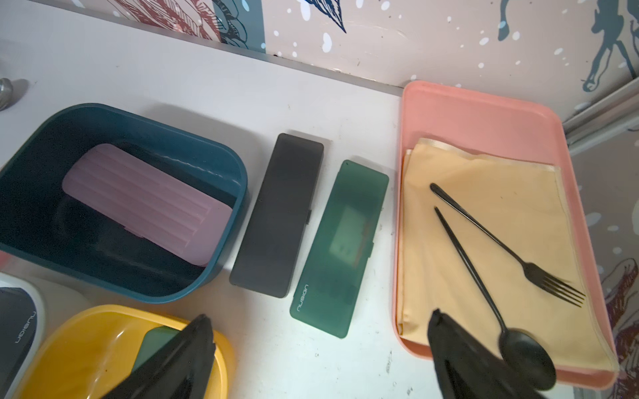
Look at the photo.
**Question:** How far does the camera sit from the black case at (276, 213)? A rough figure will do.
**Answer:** 11 in.

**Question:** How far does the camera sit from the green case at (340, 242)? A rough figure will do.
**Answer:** 11 in.

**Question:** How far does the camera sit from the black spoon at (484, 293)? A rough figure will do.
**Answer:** 11 in.

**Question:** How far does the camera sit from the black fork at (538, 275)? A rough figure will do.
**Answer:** 12 in.

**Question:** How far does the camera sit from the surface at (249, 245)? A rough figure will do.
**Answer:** 10 in.

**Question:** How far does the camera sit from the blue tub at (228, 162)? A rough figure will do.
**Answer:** 11 in.

